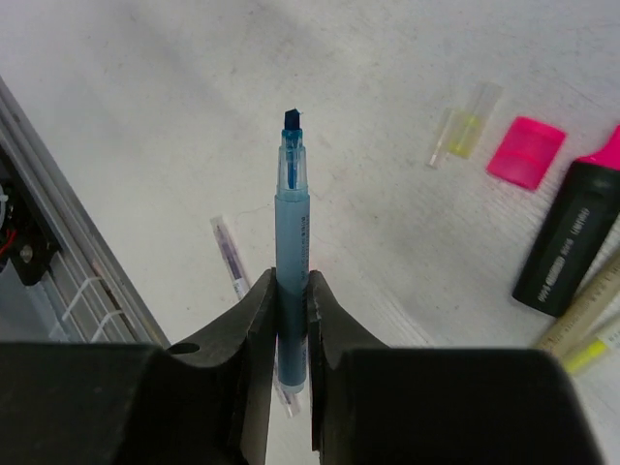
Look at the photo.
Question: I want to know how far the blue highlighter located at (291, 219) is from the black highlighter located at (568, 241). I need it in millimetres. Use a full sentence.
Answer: The distance of the blue highlighter located at (291, 219) from the black highlighter located at (568, 241) is about 142mm.

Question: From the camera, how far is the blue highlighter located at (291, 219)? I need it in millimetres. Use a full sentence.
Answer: The camera is separated from the blue highlighter located at (291, 219) by 118mm.

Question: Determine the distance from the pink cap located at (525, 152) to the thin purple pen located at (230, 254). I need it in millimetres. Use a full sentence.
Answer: The vector from the pink cap located at (525, 152) to the thin purple pen located at (230, 254) has a length of 205mm.

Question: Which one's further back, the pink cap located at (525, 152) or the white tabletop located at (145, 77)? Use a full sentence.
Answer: Of the pink cap located at (525, 152) and the white tabletop located at (145, 77), the more distant from the viewpoint is the white tabletop.

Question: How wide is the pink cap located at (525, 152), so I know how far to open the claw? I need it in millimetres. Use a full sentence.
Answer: The breadth of the pink cap located at (525, 152) is about 26mm.

